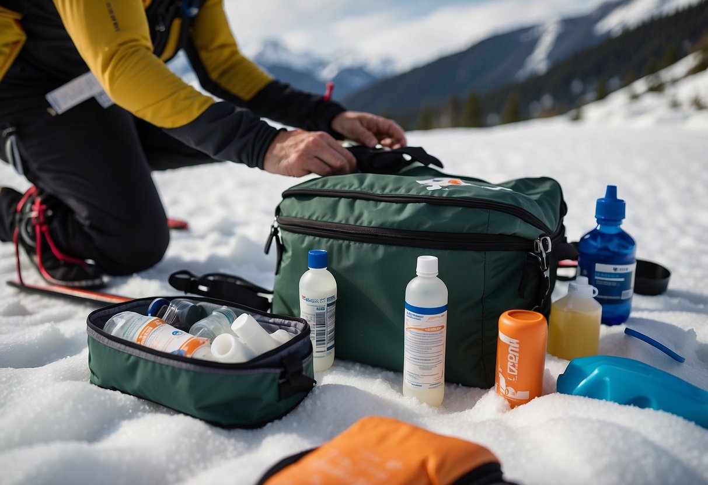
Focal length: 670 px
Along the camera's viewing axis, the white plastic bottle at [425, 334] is 779 mm out.
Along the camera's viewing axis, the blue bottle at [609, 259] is 953 mm out.
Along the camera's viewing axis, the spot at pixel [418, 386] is 800 mm out.
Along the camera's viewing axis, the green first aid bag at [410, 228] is 832 mm out.
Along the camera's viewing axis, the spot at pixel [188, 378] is 726 mm out.
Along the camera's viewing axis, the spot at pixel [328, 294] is 858 mm out.
